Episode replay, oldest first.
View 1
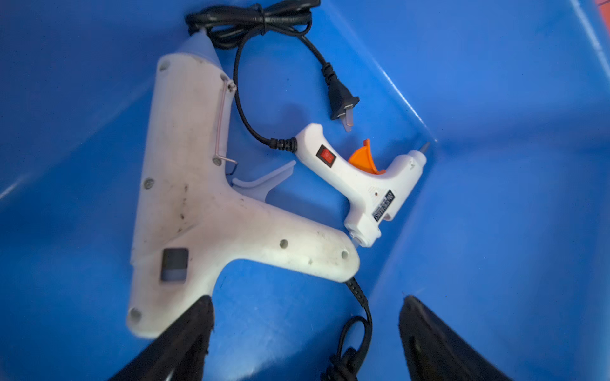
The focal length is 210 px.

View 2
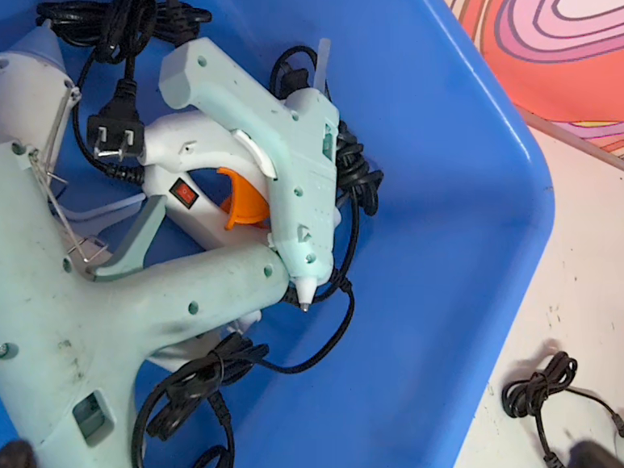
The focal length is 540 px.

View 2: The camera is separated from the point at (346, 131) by 37.1 centimetres.
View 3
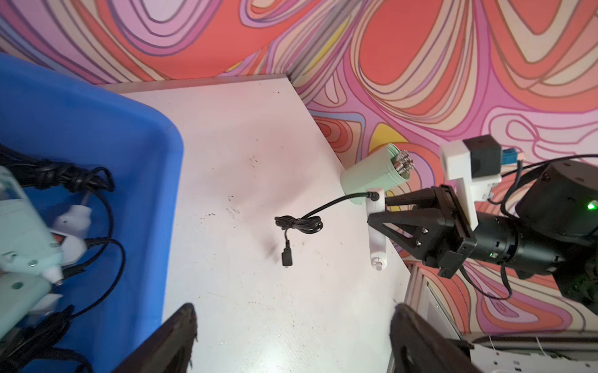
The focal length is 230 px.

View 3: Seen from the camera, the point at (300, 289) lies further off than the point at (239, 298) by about 8.1 centimetres.
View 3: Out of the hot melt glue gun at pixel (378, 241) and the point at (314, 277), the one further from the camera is the point at (314, 277).
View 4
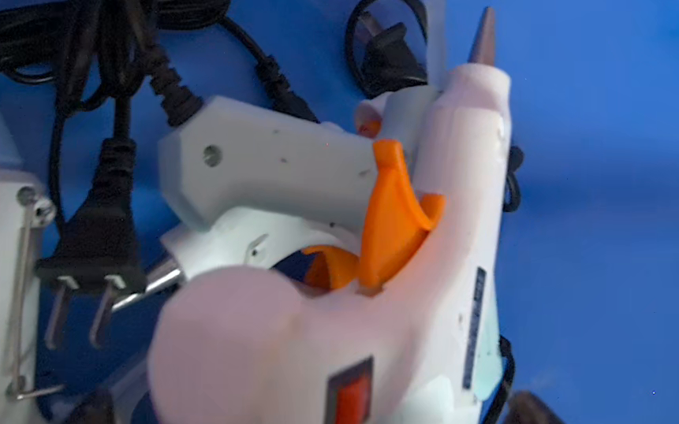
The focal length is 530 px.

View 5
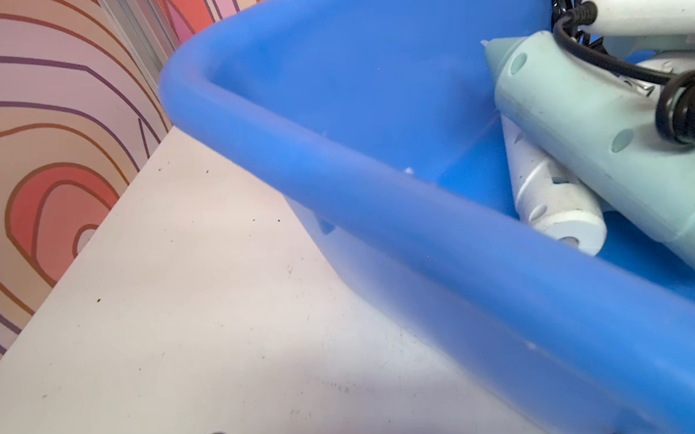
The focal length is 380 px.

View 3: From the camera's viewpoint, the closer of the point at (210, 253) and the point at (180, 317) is the point at (180, 317).
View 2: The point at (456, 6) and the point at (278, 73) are 19.0 centimetres apart.
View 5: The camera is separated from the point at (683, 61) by 17.9 centimetres.
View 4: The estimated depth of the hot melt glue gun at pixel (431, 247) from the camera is 13.7 centimetres.
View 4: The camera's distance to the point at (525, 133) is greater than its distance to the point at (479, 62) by 10.1 centimetres.
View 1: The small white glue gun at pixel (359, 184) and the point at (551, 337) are 13.1 centimetres apart.
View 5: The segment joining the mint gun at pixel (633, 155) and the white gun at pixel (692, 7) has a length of 10.0 centimetres.
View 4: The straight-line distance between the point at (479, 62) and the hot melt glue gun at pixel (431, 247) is 5.8 centimetres.
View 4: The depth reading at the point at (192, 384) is 10.0 centimetres.
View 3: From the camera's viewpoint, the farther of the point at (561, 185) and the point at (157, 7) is the point at (157, 7).
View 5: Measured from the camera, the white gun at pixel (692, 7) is 16.9 centimetres away.
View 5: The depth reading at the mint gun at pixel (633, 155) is 13.7 centimetres.
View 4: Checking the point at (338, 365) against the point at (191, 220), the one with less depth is the point at (338, 365).
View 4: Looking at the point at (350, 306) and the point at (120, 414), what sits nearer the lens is the point at (350, 306).
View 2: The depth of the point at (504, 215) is 34.1 centimetres.
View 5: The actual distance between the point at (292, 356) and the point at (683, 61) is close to 25.3 centimetres.
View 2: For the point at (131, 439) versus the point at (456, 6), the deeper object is the point at (456, 6).
